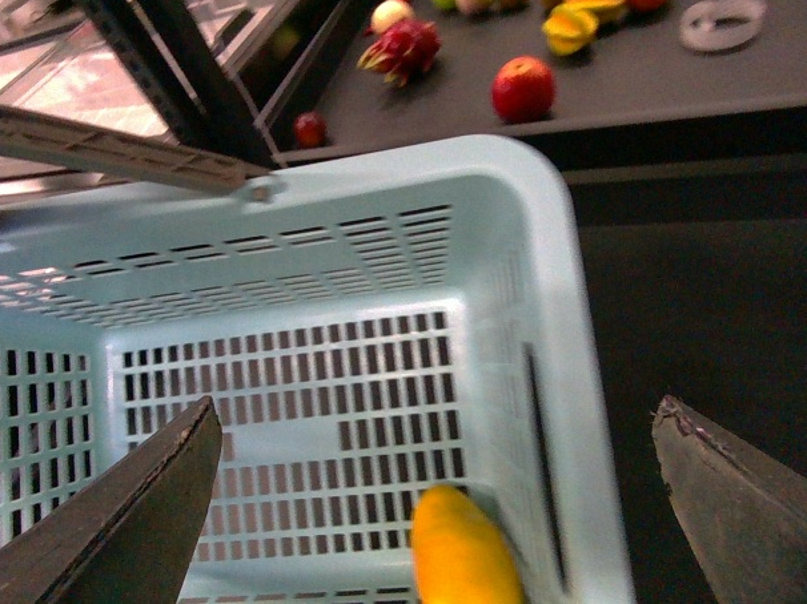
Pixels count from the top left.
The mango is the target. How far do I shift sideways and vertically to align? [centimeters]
Right: 3.7 cm, down: 20.9 cm

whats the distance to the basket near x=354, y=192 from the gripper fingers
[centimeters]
13.2 cm

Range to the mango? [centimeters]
29.9 cm

